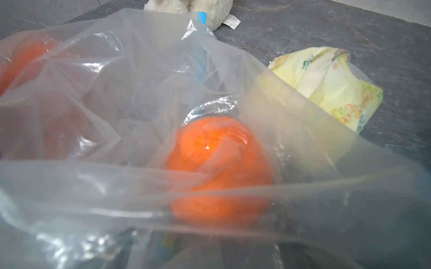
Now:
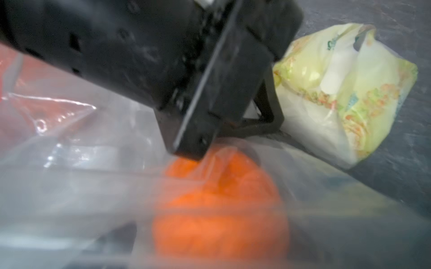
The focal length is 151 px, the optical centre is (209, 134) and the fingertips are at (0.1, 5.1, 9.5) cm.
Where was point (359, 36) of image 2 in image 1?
[334, 58]
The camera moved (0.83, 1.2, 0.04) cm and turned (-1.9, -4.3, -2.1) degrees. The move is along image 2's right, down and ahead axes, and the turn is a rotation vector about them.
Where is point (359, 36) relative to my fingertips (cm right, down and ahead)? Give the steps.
Same point in image 1: (334, 58)
Lens distortion: small
Without the rotation = (334, 58) rotated by (1.9, 4.3, 2.1) degrees = (360, 51)
Shift in y = 51 - 36 = 15 px
Pixels from centre = 51 - 134 = -83 px
Depth = (focal length * move down - pixels from centre * move ahead) / shift = (151 * 1.2 - (-83) * 0.04) / 15 = (181.2 - (-3.32)) / 15 = 184.52 / 15 = 12.3 cm
Right of the camera ~ 12.3 cm
Down from the camera ~ -7.5 cm
From the fingertips = (right, down, depth) - fingertips = (12.3, -7.5, 12.3) - (0.1, 5.1, 9.5) = (12.2, -12.6, 2.8) cm
Between the fingers? no
